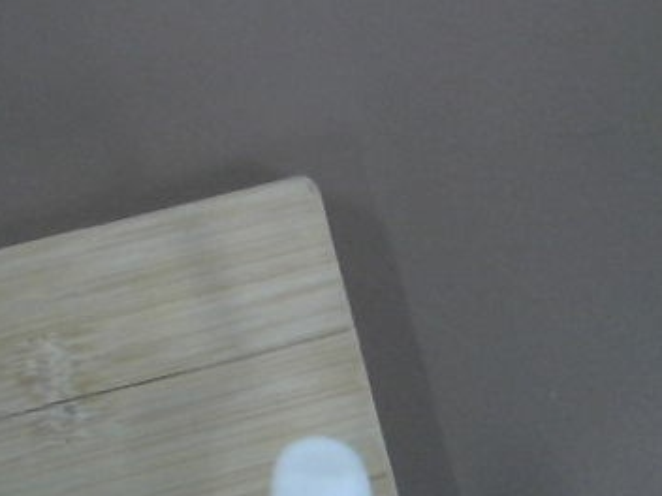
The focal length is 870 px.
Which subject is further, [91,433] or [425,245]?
[425,245]

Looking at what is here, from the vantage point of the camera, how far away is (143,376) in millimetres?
176

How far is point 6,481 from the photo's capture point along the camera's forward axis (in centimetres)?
17.1

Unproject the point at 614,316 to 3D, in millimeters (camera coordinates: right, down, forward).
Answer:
(65, 16, 206)

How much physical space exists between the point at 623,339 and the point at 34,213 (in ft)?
0.449

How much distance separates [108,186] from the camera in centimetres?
19.5

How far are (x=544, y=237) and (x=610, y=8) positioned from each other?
56 millimetres

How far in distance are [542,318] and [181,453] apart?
0.287 ft

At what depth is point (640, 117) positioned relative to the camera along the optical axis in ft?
0.688

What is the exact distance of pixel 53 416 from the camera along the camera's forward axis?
6.83 inches

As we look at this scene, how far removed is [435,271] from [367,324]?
0.020m

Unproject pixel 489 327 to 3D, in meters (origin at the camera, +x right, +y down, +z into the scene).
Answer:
(0.036, 0.018, 0.202)

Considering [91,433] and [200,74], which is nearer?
[91,433]

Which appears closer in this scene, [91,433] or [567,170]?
[91,433]

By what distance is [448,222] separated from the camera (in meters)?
0.203

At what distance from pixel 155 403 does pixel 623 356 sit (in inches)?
4.21

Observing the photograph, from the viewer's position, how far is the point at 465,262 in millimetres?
203

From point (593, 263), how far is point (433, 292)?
0.123 feet

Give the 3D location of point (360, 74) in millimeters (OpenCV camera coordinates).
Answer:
(6, -40, 203)

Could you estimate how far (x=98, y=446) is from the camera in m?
0.174

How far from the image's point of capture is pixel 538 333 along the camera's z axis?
8.01 inches
